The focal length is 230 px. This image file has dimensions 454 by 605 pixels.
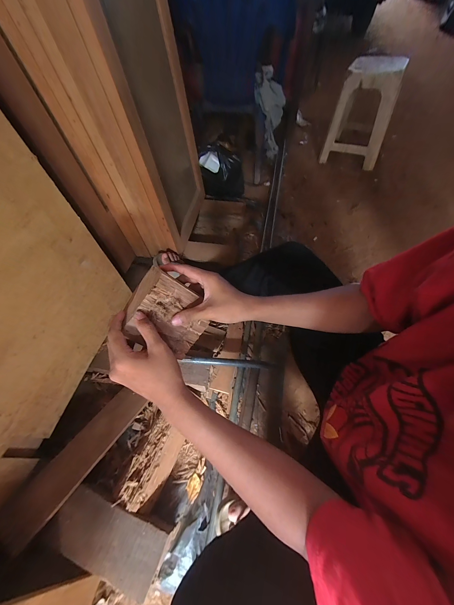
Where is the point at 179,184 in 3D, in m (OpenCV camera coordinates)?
(-0.233, -0.574, 1.102)

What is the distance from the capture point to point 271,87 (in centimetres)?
117.7

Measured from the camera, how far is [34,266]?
56.2 cm

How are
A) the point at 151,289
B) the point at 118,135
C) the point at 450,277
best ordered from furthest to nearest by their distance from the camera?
1. the point at 118,135
2. the point at 151,289
3. the point at 450,277

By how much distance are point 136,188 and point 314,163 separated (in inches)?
53.84

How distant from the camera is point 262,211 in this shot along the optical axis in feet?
4.277

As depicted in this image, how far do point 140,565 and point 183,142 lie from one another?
1.455 meters

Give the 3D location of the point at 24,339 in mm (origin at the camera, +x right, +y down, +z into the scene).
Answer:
(-488, 90, 546)

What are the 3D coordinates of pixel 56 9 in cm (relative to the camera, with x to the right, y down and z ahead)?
(-34.5, -59.2, 45.8)

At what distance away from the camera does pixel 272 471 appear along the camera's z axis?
0.291 meters

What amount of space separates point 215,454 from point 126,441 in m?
0.520

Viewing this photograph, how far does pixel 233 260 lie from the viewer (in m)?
1.078

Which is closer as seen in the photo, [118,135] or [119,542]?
[119,542]

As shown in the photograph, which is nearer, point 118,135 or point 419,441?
point 419,441

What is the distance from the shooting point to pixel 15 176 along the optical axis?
49.5 cm

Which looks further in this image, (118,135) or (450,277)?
(118,135)

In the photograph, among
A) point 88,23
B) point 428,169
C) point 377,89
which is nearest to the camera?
point 88,23

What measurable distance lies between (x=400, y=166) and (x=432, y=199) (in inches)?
11.28

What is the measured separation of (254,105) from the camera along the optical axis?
1223 millimetres

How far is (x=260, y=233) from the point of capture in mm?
1222

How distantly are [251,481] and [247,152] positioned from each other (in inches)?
74.70

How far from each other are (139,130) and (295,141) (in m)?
1.437

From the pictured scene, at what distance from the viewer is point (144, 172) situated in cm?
73.1
